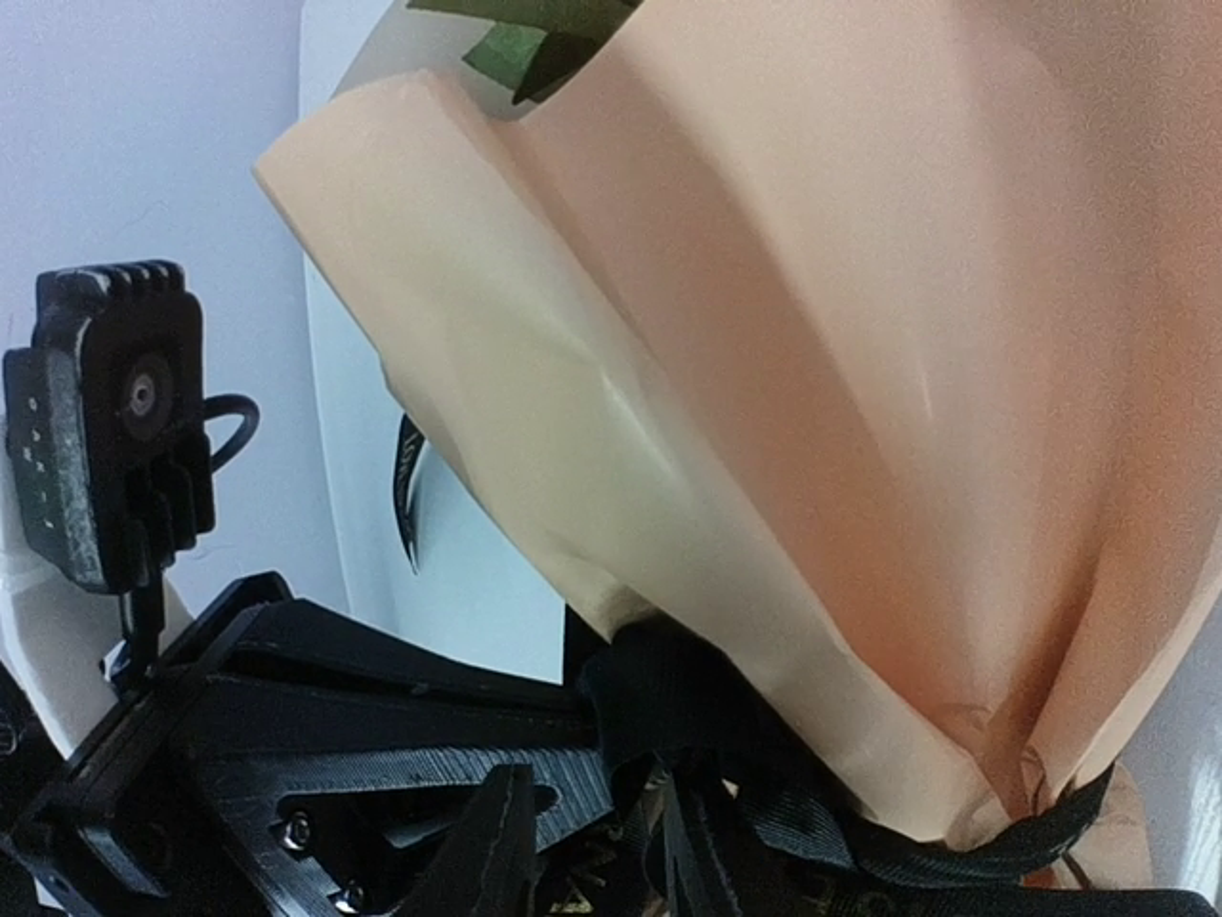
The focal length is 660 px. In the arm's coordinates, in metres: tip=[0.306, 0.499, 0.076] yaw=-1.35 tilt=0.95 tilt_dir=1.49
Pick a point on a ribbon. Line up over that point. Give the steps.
Ribbon: at (860, 841)
Where the gripper would land: (622, 784)
Gap right in the picture ≈ 0.034 m
Gap up in the picture ≈ 0.002 m
Picture right, in the arm's axes = (cos(yaw), sin(yaw)) = (cos(-1.35), sin(-1.35)) = (0.219, -0.976)
Picture up, in the arm's axes = (-sin(yaw), cos(yaw)) = (0.976, 0.219)
Move = gap right * picture right + gap up * picture up = 0.034 * (0.219, -0.976) + 0.002 * (0.976, 0.219) = (0.009, -0.033) m
Target = tip + move = (0.306, 0.499) + (0.009, -0.033) = (0.315, 0.466) m
Length of the move = sqrt(0.009^2 + (-0.033)^2) = 0.034 m
Lined up before the move (within 0.02 m)? 0.034 >= 0.02, so no
